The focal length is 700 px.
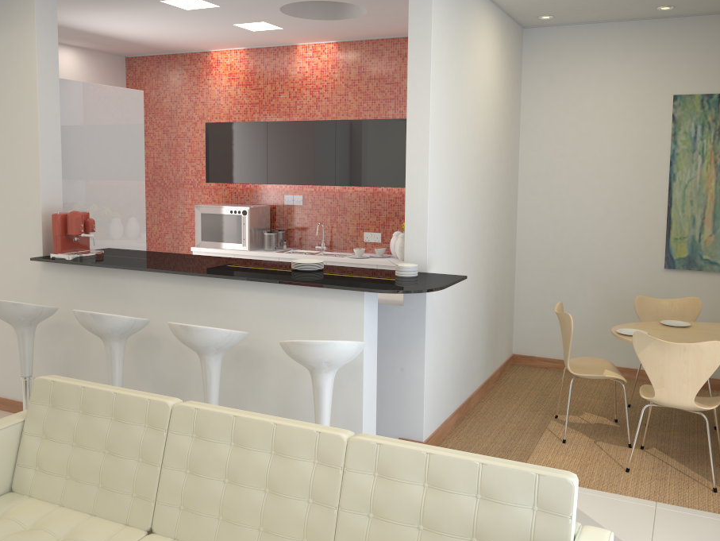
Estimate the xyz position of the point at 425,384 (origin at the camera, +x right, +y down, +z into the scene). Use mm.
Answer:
(422, 739, 4594)

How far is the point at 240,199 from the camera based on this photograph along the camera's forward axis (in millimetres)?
8008

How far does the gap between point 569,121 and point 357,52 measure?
90.1 inches

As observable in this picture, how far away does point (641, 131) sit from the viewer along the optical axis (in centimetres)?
611

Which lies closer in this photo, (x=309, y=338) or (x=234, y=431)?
(x=234, y=431)

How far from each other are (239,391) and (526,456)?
193 cm

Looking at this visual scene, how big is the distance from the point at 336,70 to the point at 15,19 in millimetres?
3254

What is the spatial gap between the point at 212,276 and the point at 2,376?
2.25 meters

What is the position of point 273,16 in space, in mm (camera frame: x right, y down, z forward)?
(-764, -2242, 6108)

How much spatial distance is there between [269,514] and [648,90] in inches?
201

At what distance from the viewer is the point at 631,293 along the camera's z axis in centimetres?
632

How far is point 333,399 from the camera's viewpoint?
416 centimetres

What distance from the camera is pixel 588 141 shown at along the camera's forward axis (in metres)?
6.30

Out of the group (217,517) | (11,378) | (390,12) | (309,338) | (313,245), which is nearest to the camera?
(217,517)

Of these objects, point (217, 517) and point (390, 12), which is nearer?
point (217, 517)

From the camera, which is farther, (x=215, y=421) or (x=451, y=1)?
(x=451, y=1)

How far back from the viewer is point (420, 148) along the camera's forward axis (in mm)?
4397

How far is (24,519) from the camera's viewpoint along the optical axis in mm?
2899

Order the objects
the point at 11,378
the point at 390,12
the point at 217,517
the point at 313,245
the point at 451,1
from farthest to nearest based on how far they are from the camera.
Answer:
the point at 313,245 → the point at 390,12 → the point at 11,378 → the point at 451,1 → the point at 217,517

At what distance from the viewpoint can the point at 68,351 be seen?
16.6ft

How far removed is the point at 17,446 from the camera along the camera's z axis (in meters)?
3.14

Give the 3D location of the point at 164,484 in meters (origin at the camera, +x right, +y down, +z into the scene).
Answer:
(-0.76, 0.83, 2.79)

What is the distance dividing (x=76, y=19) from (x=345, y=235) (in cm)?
331
